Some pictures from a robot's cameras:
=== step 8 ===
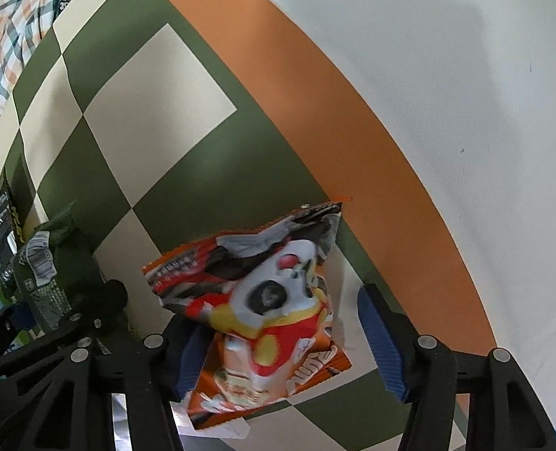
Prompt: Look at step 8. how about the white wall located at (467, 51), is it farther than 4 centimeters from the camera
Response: yes

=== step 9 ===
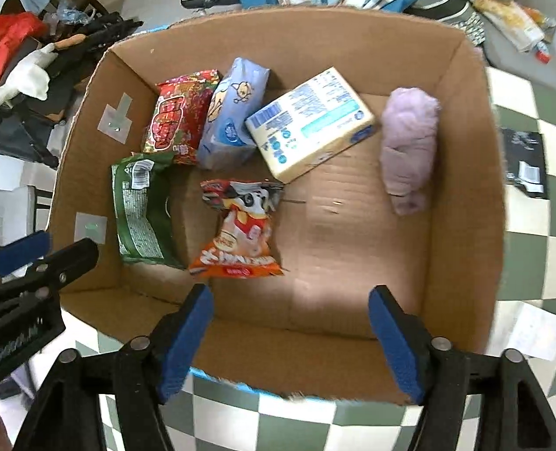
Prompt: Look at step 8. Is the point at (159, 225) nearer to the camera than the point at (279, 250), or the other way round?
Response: the point at (279, 250)

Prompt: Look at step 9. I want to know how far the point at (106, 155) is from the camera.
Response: 22.9 centimeters

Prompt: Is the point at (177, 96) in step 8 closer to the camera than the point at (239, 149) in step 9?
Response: yes

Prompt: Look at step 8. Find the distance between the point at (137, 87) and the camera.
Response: 11.4 centimeters

